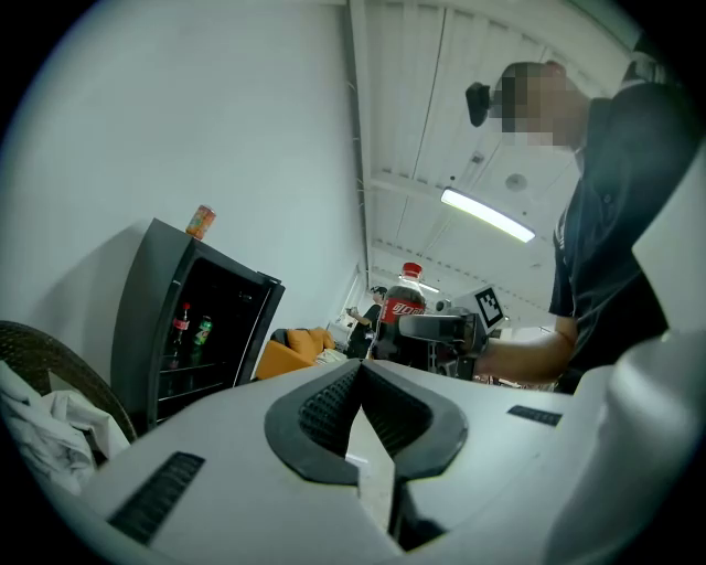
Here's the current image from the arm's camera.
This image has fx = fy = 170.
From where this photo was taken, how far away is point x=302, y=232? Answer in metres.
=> It's roughly 1.450m from the lens.
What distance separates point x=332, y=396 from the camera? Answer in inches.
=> It's 3.0in away.
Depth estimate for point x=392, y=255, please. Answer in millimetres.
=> 4153mm from the camera.
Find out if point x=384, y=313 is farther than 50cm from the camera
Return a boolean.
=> false
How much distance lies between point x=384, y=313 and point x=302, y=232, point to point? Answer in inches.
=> Best guess: 56.0in.
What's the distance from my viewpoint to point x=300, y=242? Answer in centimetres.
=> Looks like 148.4cm.
